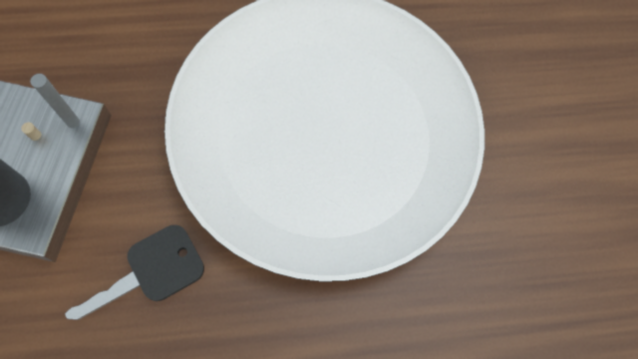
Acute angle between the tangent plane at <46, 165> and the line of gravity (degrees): 90
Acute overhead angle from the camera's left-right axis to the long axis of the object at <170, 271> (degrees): 31
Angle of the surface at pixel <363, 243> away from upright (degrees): 62
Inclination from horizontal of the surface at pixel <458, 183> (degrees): 40
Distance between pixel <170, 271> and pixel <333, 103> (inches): 4
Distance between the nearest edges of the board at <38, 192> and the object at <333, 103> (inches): 1
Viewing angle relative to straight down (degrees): 20
